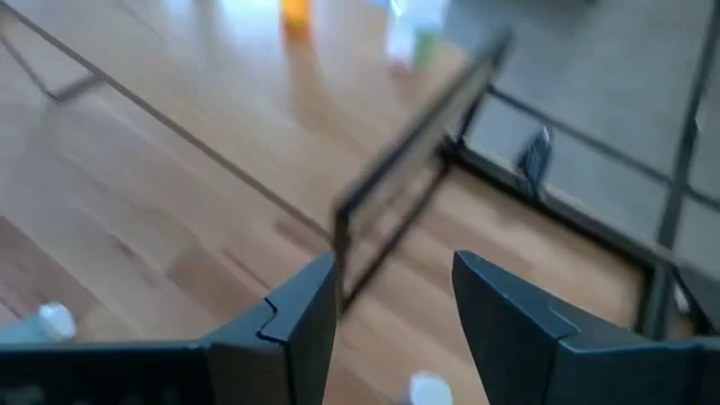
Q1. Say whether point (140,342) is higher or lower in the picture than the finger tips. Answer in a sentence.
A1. In the picture, point (140,342) appears lower than the finger tips.

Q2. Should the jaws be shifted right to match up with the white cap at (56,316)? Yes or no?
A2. no

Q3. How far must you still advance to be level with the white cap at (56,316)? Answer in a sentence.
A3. Along the tool axis, the white cap at (56,316) sits beyond the tool tip by 5.0 in.

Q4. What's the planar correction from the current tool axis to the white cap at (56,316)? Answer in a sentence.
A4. It's 9.6 in left and 4.7 in down in the gripper's frame.

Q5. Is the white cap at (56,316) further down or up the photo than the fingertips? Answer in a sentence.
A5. In the photo, the white cap at (56,316) appears further down.

